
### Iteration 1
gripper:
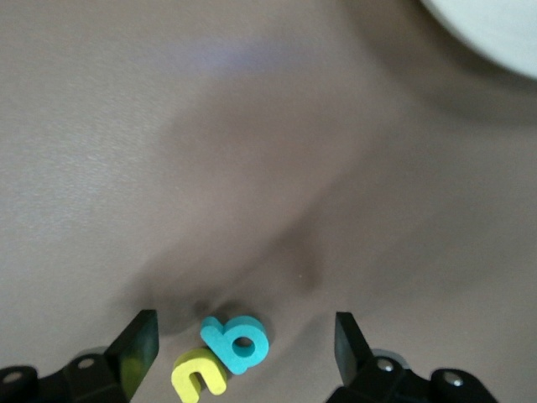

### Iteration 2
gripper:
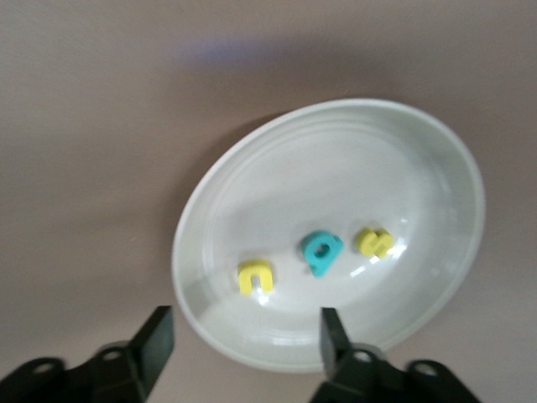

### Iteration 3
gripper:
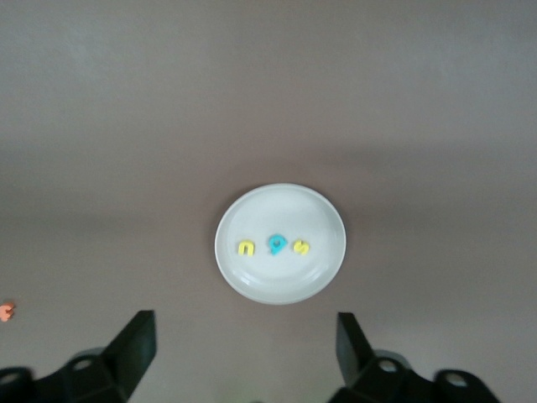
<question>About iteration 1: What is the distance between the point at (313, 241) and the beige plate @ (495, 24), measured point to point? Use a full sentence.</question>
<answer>The actual distance between the point at (313, 241) and the beige plate @ (495, 24) is close to 11.7 centimeters.</answer>
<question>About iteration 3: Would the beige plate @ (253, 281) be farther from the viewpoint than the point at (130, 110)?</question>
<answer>yes</answer>
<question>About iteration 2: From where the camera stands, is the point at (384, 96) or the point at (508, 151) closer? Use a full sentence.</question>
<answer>In the comparison between the point at (384, 96) and the point at (508, 151), the closer to the camera is the point at (384, 96).</answer>
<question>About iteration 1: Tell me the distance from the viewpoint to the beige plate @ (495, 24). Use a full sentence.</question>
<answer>The camera sees the beige plate @ (495, 24) at a depth of 13.0 centimeters.</answer>
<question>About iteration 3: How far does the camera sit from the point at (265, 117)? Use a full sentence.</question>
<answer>The depth of the point at (265, 117) is 45.1 centimeters.</answer>
